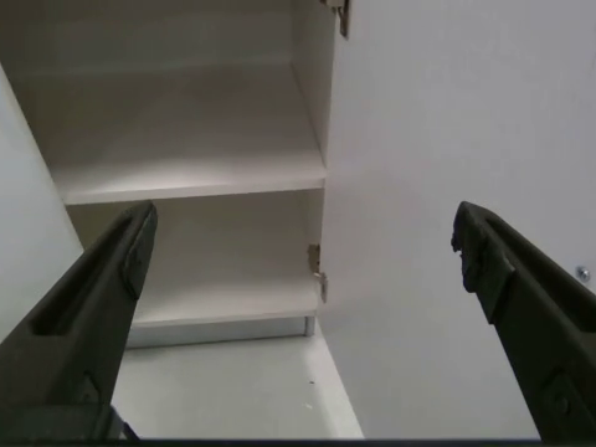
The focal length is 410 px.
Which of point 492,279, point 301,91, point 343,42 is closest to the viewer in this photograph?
point 492,279

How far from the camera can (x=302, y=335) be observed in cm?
81.9

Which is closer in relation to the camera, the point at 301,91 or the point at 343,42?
the point at 343,42

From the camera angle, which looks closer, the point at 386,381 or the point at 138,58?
the point at 386,381

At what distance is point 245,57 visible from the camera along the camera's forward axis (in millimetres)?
855

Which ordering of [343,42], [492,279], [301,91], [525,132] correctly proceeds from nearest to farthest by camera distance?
[492,279] → [525,132] → [343,42] → [301,91]

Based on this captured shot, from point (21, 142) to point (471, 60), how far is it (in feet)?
1.551

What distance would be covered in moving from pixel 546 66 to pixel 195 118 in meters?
0.575

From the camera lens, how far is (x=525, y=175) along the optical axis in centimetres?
22.1

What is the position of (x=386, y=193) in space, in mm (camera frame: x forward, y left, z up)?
(377, -80, 28)

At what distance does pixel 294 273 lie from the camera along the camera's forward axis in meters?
0.773

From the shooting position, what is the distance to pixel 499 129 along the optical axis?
9.04 inches

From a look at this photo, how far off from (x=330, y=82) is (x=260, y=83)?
1.143 ft

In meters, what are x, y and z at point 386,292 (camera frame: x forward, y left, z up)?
(0.417, -0.089, -0.070)

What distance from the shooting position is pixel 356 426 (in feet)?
2.232

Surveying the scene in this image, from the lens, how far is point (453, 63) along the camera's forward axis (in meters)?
0.254

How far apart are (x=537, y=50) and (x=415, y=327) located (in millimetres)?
250

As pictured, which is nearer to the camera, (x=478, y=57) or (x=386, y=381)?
(x=478, y=57)

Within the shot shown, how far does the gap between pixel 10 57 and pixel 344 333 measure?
2.734 ft

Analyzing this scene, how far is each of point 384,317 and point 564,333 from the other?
1.204 ft

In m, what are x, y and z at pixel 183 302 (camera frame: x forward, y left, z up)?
(0.728, 0.212, -0.144)

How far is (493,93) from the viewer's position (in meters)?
0.229

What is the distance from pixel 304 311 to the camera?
720 mm
